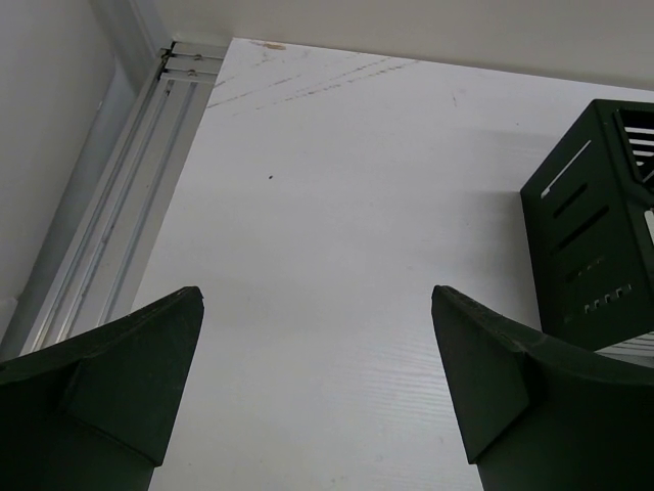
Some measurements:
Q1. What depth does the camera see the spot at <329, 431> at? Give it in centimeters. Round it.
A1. 32 cm

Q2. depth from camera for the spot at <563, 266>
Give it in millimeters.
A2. 337 mm

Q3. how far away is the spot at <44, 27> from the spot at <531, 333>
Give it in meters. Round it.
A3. 0.53 m

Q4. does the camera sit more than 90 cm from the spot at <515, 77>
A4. no

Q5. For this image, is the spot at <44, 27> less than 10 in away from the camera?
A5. no

